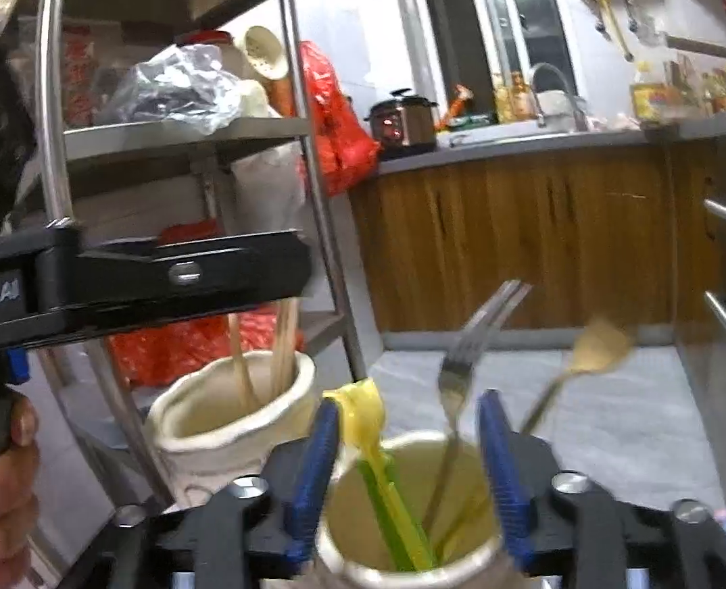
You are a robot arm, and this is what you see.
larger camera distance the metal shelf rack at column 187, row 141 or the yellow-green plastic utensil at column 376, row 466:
the metal shelf rack
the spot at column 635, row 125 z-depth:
105.0 cm
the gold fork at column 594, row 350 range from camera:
11.5 cm
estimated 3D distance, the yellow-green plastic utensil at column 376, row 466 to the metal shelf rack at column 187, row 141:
55.6 cm
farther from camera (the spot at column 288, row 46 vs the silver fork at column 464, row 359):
the spot at column 288, row 46
